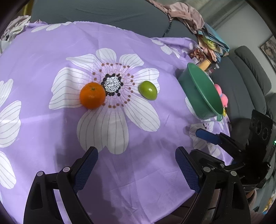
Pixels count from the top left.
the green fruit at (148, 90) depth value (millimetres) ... 213
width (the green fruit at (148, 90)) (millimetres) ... 46
